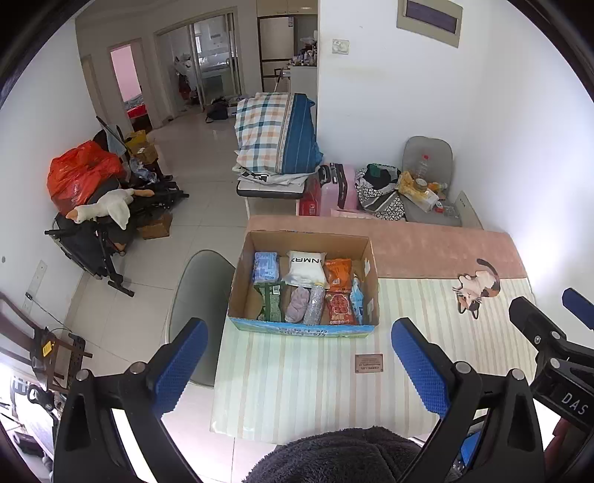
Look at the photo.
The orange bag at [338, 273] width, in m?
about 0.067 meters

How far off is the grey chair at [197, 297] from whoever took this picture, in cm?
about 53.3 centimeters

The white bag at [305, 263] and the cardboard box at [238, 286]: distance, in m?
about 0.191 meters

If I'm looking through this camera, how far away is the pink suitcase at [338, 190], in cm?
about 127.5 centimeters

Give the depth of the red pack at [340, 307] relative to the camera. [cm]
about 55.1 centimeters

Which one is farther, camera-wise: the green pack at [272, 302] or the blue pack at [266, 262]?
the blue pack

